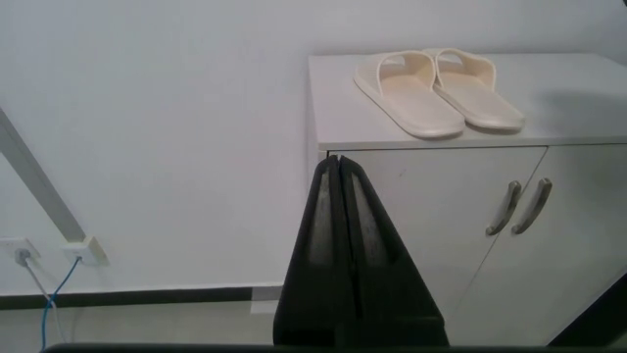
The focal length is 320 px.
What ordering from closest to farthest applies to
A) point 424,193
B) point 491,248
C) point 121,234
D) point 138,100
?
point 424,193 → point 491,248 → point 138,100 → point 121,234

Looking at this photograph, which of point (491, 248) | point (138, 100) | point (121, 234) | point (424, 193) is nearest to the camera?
point (424, 193)

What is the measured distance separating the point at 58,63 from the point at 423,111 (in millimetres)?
494

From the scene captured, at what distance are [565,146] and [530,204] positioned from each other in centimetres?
7.2

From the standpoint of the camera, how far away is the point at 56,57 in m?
0.439

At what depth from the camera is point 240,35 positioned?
1.451 ft

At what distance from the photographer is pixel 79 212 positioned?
0.606 metres

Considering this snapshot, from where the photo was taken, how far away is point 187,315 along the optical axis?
0.787m

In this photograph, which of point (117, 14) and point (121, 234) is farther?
point (121, 234)

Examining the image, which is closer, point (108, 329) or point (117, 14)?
point (117, 14)

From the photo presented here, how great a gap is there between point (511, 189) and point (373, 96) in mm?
171

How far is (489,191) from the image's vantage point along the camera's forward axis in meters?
0.329

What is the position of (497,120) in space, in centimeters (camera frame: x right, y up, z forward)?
(16.5, 5.5, 28.2)

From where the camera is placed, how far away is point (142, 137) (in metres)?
0.522

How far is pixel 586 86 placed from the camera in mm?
394

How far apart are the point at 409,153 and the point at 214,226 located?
479 millimetres

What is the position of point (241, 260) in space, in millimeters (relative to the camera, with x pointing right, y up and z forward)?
(-161, -180, 727)

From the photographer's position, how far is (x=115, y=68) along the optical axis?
453 millimetres

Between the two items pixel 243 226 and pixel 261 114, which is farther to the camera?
pixel 243 226

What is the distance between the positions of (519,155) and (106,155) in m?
0.596

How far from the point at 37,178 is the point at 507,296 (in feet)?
2.600

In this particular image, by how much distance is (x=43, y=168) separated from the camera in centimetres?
54.3

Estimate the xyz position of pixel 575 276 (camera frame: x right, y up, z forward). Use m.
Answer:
(0.376, -0.135, 0.448)
